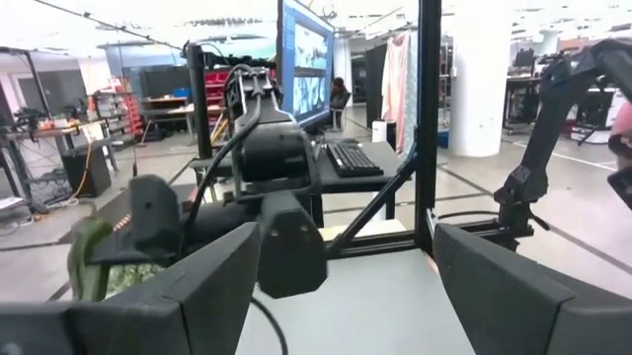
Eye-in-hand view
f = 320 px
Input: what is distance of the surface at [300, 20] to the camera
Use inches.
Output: Looks like 41.4 inches.
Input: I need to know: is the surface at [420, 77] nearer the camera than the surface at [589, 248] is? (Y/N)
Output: Y
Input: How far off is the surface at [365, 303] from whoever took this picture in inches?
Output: 23.0 inches, roughly.
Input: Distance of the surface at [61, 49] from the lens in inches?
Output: Looks like 162.7 inches.
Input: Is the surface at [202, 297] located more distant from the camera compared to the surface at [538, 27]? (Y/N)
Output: N
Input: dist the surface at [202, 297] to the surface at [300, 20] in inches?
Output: Around 44.5 inches, point to point.
